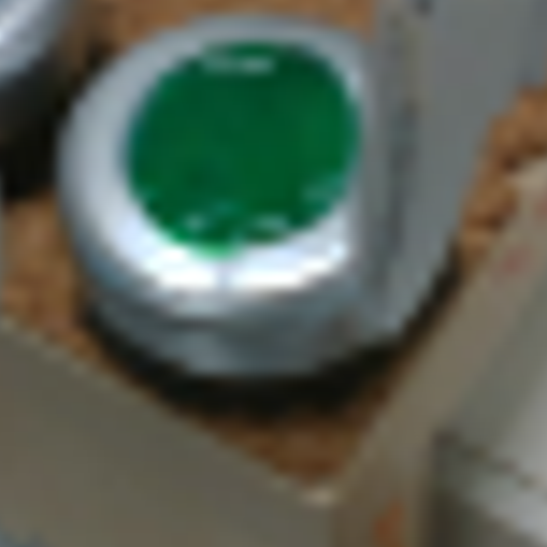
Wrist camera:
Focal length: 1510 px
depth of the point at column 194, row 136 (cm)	25.2
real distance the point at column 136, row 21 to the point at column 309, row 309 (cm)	10.1
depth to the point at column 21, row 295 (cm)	28.2
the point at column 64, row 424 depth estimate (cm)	31.2
